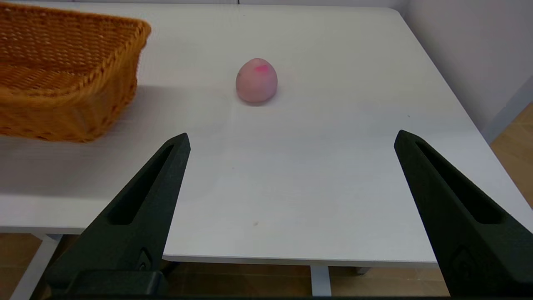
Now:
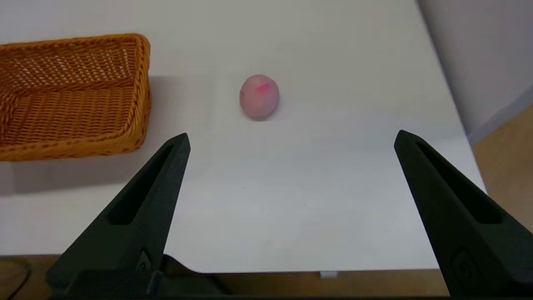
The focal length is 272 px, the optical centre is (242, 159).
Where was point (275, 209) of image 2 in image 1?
[272, 191]
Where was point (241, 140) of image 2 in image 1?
[235, 122]
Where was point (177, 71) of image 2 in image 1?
[171, 61]
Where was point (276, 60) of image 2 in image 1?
[274, 57]
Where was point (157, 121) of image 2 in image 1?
[144, 102]
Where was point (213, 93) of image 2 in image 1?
[208, 81]
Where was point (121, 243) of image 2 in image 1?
on the gripper
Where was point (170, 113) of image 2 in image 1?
[159, 95]
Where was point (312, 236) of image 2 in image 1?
[318, 222]
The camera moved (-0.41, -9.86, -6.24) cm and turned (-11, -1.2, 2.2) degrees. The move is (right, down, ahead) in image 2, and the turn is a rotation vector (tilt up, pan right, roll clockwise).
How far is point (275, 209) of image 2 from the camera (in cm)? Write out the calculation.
In image 1: (272, 191)
Lens distortion: small
Without the rotation = (272, 191) rotated by (11, 1.2, -2.2) degrees = (278, 137)
Parallax in y = 137 − 209 = -72 px
Pixels from centre = 137 − 159 = -22 px
Depth = (focal length × move down − pixels from centre × move ahead) ÷ parallax = (272 × (-9.86) − (-22) × (-6.24)) ÷ (-72) = (-2681.92 − 137.28) ÷ (-72) = -2819.2 ÷ (-72) = 39.2 cm
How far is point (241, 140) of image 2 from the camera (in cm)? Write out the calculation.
In image 1: (235, 122)
Lens distortion: small
Without the rotation = (235, 122) rotated by (11, 1.2, -2.2) degrees = (238, 67)
Parallax in y = 67 − 140 = -73 px
Pixels from centre = 67 − 159 = -92 px
Depth = (focal length × move down − pixels from centre × move ahead) ÷ parallax = (272 × (-9.86) − (-92) × (-6.24)) ÷ (-73) = (-2681.92 − 574.08) ÷ (-73) = -3256 ÷ (-73) = 44.6 cm
